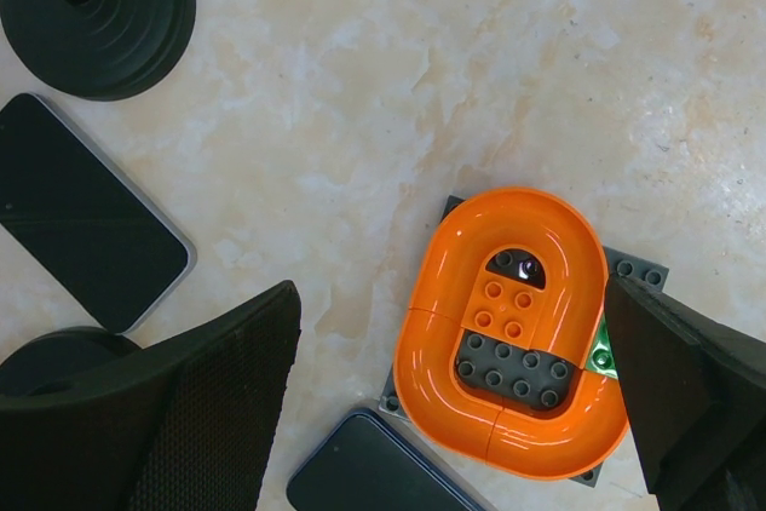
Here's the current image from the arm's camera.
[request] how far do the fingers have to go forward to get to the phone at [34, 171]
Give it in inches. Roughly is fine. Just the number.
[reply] 5
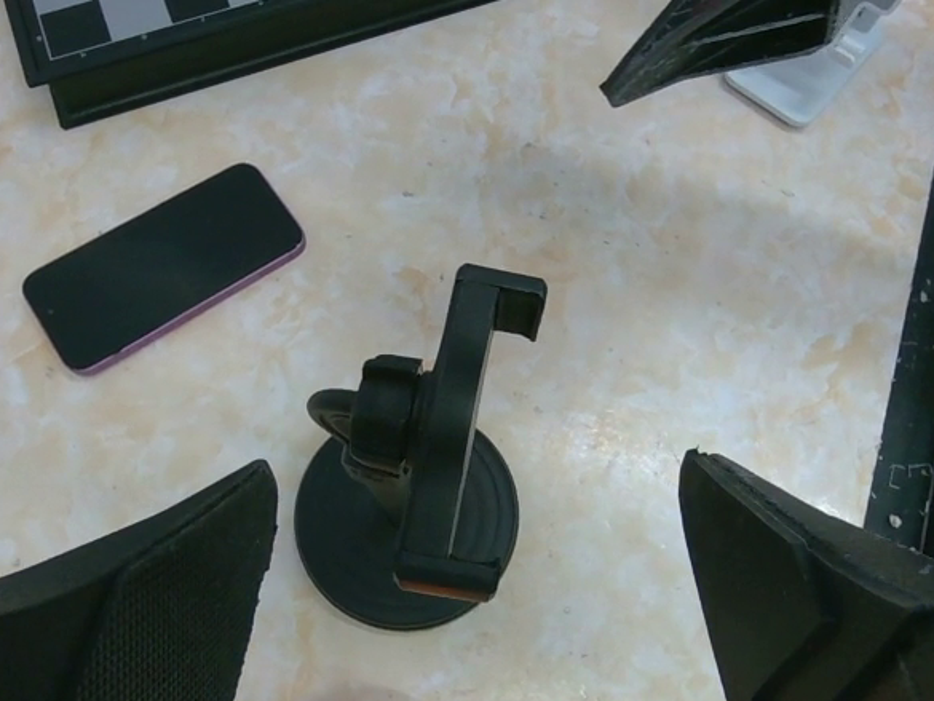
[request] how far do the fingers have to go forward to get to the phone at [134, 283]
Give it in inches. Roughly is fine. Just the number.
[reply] 8
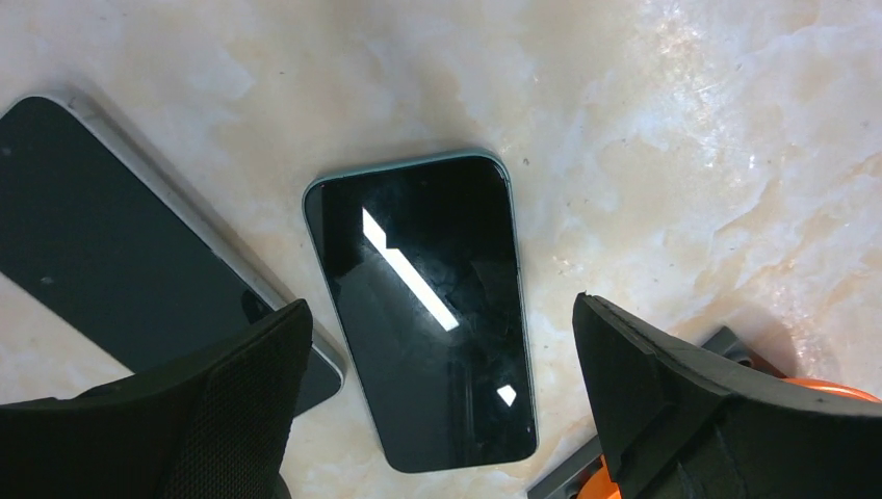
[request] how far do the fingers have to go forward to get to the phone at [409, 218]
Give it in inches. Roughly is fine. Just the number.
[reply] 1
